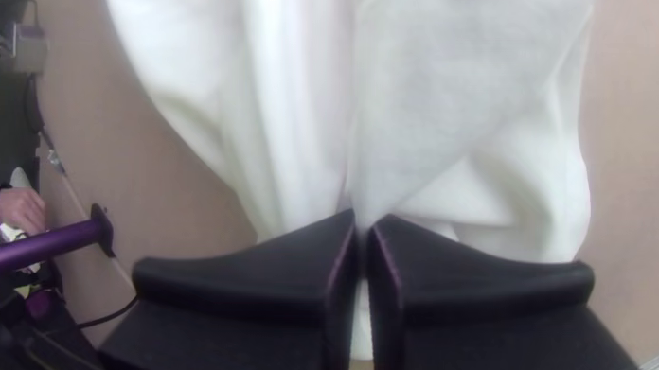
How far from the camera would you say the spot at (x=119, y=223) is? 29.6 cm
The spot at (x=113, y=114) or the spot at (x=292, y=87): which one is nearer the camera? the spot at (x=292, y=87)
What depth would a depth sensor at the camera report for the spot at (x=194, y=237)? 24.7 cm
From where the camera sits, does the spot at (x=103, y=132) lie nearer than the spot at (x=328, y=140)? no
camera to the spot at (x=320, y=63) distance pls 13.1 cm
